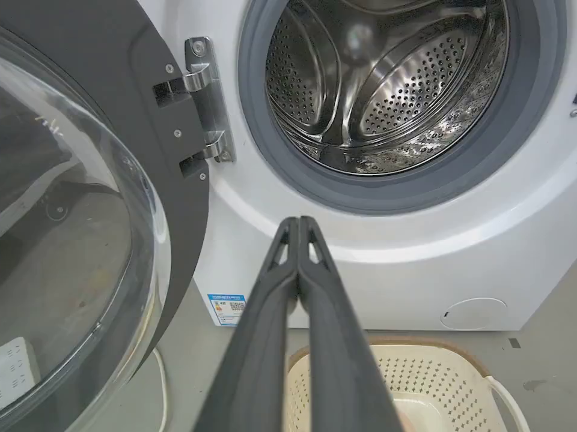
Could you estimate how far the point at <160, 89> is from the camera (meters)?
Around 0.268 m.

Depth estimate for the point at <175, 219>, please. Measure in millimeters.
Around 315 mm.

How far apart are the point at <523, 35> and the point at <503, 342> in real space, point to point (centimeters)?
Around 55.2 cm.

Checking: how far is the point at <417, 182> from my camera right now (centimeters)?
Around 41.1 cm.

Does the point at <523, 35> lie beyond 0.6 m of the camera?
No.

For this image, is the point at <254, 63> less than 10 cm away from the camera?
No.

